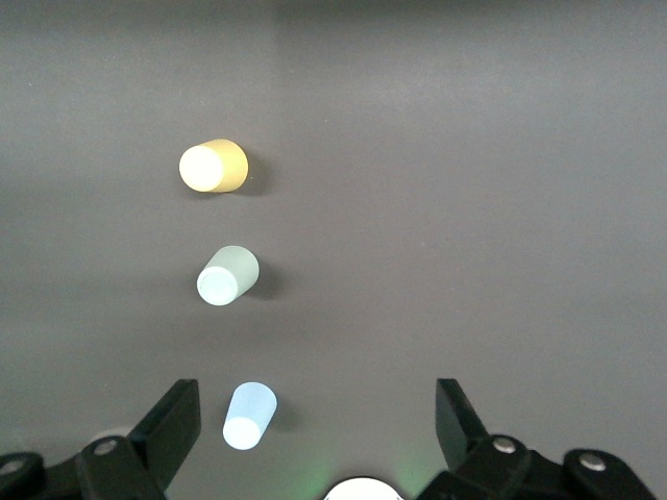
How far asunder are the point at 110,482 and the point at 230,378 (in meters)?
0.620

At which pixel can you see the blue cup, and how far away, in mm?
(251,415), 610 mm

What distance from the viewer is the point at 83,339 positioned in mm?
669

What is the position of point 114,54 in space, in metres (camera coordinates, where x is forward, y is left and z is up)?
(0.553, 0.308, 0.273)

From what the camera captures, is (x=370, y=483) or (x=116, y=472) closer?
(x=116, y=472)

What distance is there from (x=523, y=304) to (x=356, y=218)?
0.293 m

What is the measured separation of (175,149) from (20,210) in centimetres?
27.0

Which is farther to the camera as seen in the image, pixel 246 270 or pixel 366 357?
pixel 366 357

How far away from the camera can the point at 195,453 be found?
0.720 metres

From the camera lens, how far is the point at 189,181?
51.4cm

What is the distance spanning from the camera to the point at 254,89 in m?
0.558

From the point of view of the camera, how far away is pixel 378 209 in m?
0.595

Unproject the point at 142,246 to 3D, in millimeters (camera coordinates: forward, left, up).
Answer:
(624, 301, 8)

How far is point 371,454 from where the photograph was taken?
27.79 inches

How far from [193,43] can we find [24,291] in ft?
1.575

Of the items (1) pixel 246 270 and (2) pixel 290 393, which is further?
(2) pixel 290 393

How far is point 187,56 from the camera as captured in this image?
0.550 meters

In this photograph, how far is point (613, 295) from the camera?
614mm
